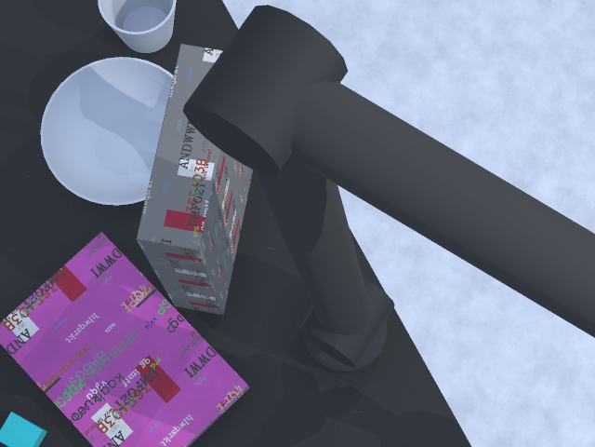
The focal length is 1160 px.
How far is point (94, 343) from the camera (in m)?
1.268
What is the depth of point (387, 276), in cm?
226.0
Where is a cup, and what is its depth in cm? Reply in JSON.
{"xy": [140, 20], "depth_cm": 139.3}
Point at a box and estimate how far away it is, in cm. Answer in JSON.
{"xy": [192, 200], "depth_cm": 102.3}
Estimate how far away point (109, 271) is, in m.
1.289
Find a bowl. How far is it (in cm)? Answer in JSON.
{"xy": [106, 128], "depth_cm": 135.7}
